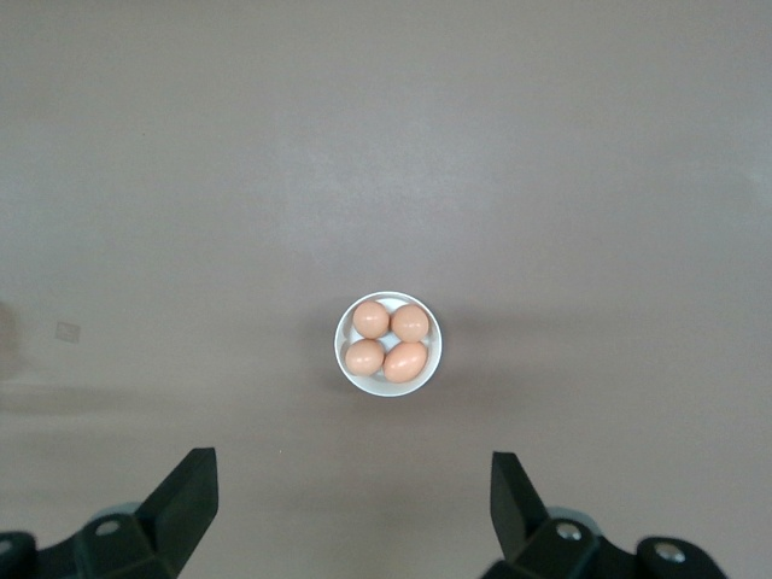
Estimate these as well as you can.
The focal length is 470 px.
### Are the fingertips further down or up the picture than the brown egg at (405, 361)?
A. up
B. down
B

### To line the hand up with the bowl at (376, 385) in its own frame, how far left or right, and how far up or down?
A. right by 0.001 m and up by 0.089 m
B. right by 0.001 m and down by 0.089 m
B

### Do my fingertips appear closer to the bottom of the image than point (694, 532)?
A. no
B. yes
A

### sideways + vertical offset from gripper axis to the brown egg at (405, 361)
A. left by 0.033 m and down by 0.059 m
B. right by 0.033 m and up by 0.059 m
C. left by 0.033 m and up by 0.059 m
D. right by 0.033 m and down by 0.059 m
D

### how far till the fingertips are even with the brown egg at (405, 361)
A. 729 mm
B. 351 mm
B

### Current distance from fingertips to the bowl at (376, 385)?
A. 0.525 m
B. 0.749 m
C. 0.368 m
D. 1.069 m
C

